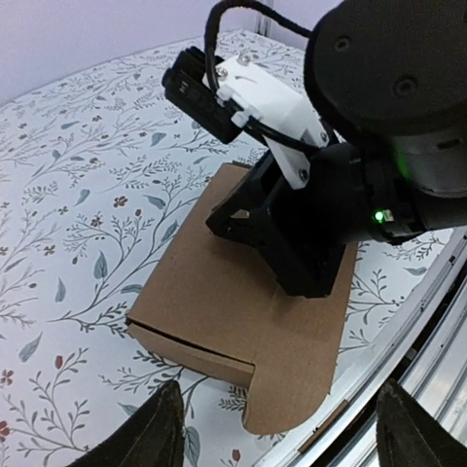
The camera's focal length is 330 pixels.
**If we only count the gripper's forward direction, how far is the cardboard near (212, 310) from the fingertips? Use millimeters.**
The cardboard near (212, 310): 100 mm.

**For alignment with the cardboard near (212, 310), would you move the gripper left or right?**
Easy: left.

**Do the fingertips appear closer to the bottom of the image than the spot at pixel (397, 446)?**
No.

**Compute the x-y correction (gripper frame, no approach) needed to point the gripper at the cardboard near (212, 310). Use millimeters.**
You'd move 43 mm left and 46 mm down.

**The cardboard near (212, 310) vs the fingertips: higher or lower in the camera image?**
The cardboard near (212, 310) is higher in the camera image.

